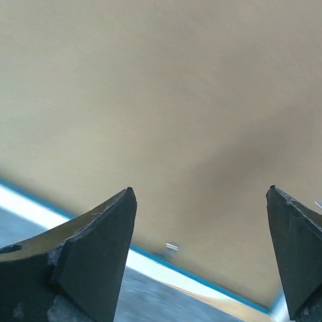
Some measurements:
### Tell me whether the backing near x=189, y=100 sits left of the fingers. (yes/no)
Yes

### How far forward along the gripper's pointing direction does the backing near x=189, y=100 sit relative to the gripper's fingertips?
Around 10.9 cm forward.

